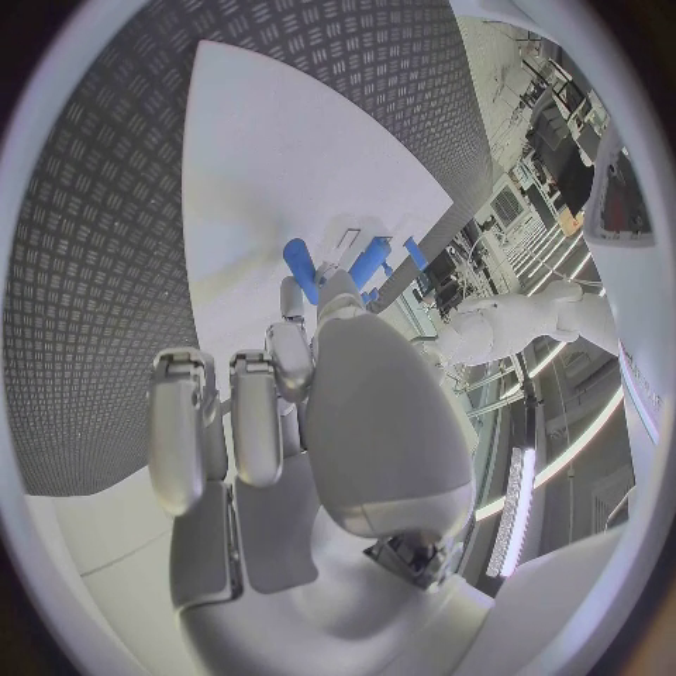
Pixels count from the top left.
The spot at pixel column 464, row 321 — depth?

12.7 inches

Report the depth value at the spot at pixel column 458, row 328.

12.8 inches

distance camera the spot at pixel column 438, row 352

13.7 inches

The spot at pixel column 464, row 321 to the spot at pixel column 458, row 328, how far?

0.7 inches

